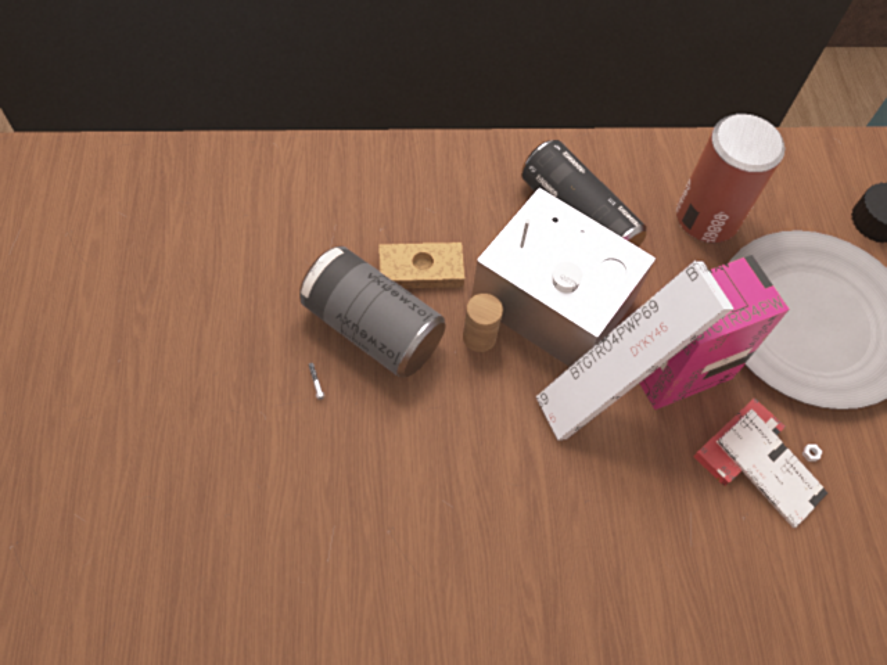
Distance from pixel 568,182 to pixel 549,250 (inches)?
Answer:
4.0 inches.
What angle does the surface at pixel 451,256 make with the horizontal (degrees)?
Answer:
0 deg.
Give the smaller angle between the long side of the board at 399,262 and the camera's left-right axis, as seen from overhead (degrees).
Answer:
4 deg.
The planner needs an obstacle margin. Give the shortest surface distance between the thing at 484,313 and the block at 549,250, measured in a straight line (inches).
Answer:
0.4 inches.
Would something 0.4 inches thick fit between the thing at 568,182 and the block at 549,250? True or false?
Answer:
False.
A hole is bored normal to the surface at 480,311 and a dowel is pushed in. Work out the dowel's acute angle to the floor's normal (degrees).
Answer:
0 deg.
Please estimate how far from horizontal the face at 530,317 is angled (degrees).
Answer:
90 deg.
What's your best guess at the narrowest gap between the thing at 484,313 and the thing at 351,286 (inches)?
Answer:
0.7 inches.
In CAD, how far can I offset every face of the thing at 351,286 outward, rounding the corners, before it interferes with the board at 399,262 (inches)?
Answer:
0.3 inches.
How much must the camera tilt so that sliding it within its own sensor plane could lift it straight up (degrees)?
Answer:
62 deg.
